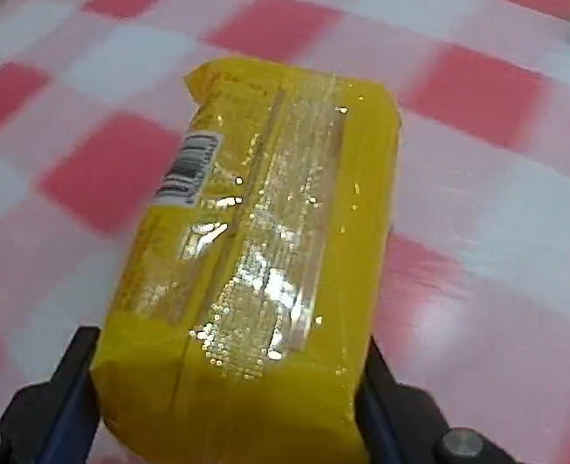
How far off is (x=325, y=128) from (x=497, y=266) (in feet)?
0.26

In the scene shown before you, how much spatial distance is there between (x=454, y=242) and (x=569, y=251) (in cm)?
4.1

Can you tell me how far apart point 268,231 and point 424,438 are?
51 mm

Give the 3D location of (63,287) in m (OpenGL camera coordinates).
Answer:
(-0.078, -0.020, -0.179)

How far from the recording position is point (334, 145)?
126mm

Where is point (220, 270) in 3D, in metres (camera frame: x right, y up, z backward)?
(-0.012, -0.007, -0.101)

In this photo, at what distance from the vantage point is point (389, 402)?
9.3 centimetres

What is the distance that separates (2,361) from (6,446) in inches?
4.16

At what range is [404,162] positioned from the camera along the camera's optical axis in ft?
0.64

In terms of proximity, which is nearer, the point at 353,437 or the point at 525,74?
the point at 353,437

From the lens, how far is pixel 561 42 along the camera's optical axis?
23.0 cm

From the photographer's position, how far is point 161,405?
0.302ft

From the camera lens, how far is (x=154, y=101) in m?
0.23

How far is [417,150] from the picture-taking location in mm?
197

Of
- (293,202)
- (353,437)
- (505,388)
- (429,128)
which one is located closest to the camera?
(353,437)

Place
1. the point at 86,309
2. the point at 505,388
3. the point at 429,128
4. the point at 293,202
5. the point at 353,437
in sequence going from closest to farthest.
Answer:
the point at 353,437 < the point at 293,202 < the point at 505,388 < the point at 86,309 < the point at 429,128

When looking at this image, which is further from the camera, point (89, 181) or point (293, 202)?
point (89, 181)

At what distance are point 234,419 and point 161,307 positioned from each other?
0.02 m

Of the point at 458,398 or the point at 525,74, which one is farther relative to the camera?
the point at 525,74

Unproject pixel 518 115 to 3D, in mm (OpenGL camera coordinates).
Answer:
(97, 46, -203)

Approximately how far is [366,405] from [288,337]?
1.9 centimetres

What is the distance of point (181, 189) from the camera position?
11.2 cm

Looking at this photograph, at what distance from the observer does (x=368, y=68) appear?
0.23m
